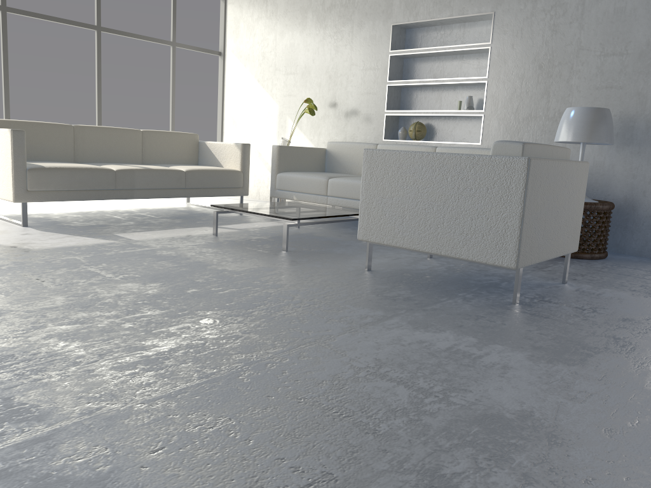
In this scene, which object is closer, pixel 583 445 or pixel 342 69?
pixel 583 445

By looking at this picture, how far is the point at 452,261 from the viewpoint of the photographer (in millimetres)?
3169

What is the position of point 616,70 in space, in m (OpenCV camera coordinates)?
(1.93, -1.15, 3.73)

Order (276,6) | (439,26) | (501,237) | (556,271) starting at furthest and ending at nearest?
(276,6)
(439,26)
(556,271)
(501,237)

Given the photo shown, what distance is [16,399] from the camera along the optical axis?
4.04ft

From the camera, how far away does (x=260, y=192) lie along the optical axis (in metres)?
6.09

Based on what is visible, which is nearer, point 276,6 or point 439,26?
point 439,26

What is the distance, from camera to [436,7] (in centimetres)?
455

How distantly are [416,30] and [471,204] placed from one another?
10.2 feet

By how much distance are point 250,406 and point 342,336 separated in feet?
1.85

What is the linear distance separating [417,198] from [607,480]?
1571 mm

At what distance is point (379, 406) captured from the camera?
1302 mm

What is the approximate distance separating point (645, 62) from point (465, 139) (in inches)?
56.7

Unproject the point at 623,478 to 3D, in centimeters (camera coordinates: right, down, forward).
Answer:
(56, 44, 106)

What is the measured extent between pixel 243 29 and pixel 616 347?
17.4 ft

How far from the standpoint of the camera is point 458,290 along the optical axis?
98.1 inches

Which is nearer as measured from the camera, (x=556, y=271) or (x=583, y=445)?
(x=583, y=445)

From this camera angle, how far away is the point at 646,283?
2.88m

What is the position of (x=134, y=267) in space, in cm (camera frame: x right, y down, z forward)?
(-87, 11, 257)

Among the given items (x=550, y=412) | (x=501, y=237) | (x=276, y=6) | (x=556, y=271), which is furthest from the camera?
(x=276, y=6)

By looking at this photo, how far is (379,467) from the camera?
1.05 metres

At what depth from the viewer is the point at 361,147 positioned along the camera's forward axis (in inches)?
191

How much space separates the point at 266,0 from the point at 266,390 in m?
5.29
